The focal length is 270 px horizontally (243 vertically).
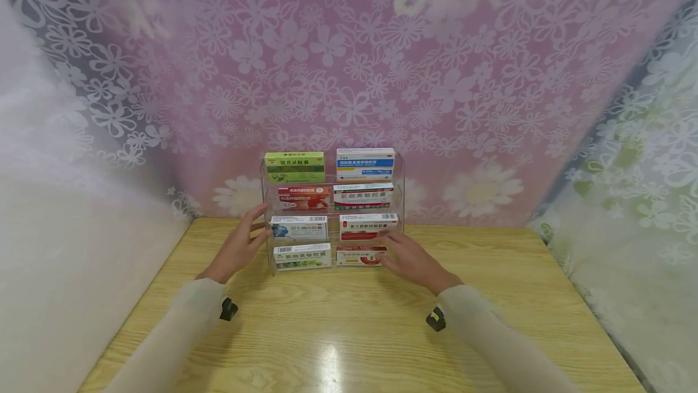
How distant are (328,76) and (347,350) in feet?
1.88

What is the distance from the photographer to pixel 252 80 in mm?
466

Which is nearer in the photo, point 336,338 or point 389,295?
point 336,338

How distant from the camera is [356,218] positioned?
1.940 ft

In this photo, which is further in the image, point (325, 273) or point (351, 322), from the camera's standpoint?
point (325, 273)

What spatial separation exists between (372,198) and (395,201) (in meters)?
0.07

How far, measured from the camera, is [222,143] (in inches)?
22.25

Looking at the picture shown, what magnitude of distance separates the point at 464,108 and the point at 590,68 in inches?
8.13

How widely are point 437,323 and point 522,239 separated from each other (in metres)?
0.42

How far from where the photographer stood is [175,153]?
0.61m

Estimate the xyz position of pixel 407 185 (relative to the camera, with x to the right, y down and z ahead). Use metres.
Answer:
(0.150, -0.032, 0.686)

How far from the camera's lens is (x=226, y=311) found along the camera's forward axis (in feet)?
1.52

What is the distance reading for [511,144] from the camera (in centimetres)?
58.5

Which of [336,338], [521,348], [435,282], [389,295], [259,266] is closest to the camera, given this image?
[521,348]

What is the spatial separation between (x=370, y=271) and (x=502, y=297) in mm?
303

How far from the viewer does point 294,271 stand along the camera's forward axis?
0.65 m

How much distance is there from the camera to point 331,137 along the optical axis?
572 millimetres

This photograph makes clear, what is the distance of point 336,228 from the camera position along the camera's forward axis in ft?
2.25

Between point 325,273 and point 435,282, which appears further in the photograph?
point 325,273

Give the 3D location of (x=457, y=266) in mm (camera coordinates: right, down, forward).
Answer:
(271, 195, 675)

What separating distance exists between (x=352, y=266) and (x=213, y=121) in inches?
18.56

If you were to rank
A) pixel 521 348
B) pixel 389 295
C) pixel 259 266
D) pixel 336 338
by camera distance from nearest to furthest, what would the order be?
pixel 521 348
pixel 336 338
pixel 389 295
pixel 259 266

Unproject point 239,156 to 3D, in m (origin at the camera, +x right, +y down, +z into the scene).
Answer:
(-0.254, -0.104, 0.611)
